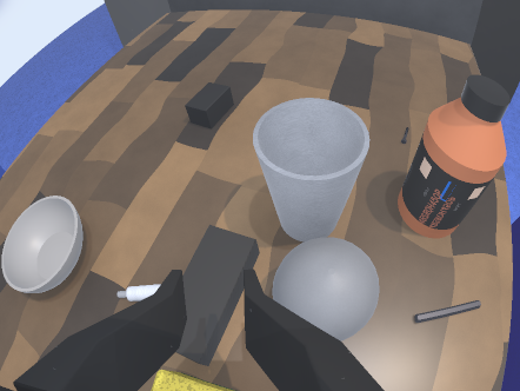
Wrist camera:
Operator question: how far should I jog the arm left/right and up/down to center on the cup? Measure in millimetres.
right 63 millimetres; up 51 millimetres
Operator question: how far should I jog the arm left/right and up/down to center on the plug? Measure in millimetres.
left 69 millimetres; down 54 millimetres
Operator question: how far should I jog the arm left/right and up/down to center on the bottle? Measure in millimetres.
right 139 millimetres; up 52 millimetres
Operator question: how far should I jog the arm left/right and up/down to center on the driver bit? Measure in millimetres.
right 160 millimetres; down 57 millimetres
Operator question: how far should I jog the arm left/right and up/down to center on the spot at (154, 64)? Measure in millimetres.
left 124 millimetres; up 188 millimetres
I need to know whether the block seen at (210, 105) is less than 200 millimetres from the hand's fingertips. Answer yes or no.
no
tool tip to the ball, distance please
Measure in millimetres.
approximately 67 millimetres
